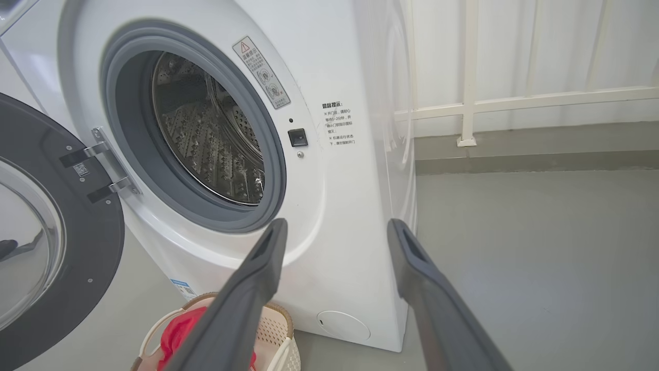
Looking through the camera, the white metal railing @ (515, 101) is about 33.4 inches away.
The distance from the camera to the low grey kerb @ (540, 155) is 32.6 inches.
The estimated depth of the surface at (181, 24) from the camera is 10.8 inches.
Between the surface at (307, 152) and the surface at (336, 111), the one lying at greater depth is the surface at (307, 152).
